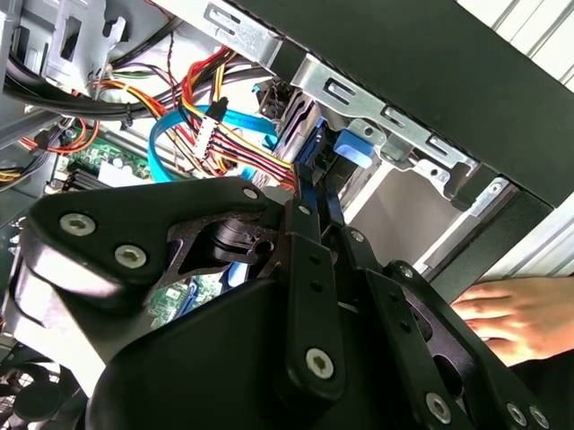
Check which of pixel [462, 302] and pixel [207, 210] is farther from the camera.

pixel [462, 302]

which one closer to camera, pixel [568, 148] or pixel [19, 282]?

pixel [19, 282]

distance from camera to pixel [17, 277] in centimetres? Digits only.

7

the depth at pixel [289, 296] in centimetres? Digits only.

8

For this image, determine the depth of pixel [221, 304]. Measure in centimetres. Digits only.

8

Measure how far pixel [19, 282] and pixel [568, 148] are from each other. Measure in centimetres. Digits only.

18

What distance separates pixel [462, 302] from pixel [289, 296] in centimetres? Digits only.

38

